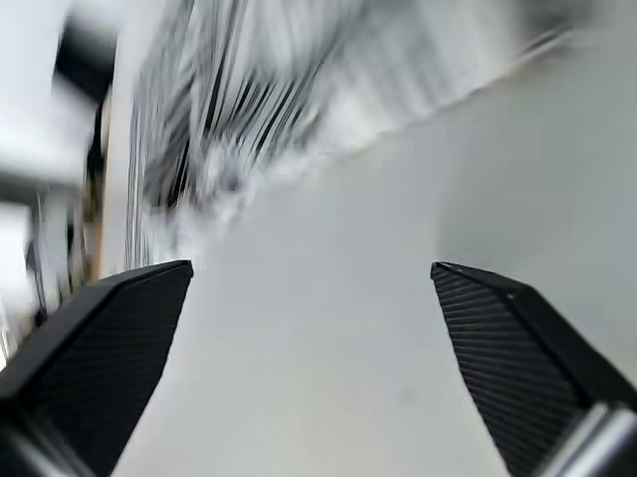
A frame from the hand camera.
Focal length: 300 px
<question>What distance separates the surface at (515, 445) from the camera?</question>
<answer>2.4in</answer>
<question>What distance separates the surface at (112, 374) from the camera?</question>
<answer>2.5in</answer>
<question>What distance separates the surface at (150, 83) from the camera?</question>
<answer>15.7in</answer>
